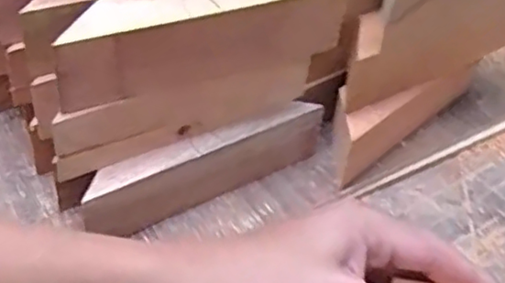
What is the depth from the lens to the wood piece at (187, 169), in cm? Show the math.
Edges: (80, 213), (320, 128)
Actual size across the view ≈ 15.1 cm
Size in pixels = √((320 - 80)² + (213 - 128)²) = 255 px
Focal length ≈ 630 px
Distance = focal length · actual size / size in pixels = 630 · 15.1 / 255 = 37.3 cm
